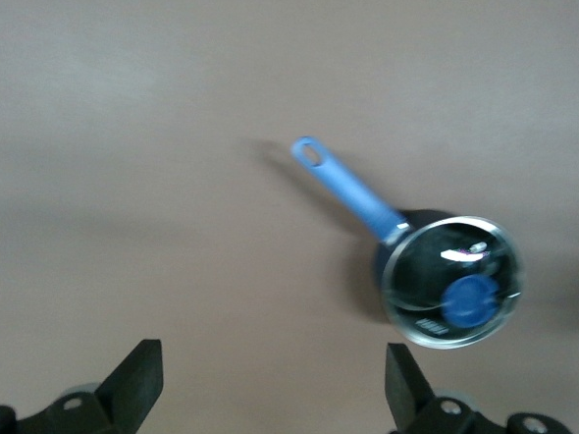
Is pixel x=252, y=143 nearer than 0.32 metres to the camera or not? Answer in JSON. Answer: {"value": false}
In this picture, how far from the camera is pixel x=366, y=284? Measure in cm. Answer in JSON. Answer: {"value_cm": 55.0}
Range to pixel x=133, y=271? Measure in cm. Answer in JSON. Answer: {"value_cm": 54.4}
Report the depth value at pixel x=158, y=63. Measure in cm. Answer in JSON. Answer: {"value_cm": 48.8}
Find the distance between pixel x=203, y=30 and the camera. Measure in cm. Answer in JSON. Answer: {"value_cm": 48.0}
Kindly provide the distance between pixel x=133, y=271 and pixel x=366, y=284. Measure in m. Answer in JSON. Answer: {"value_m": 0.334}
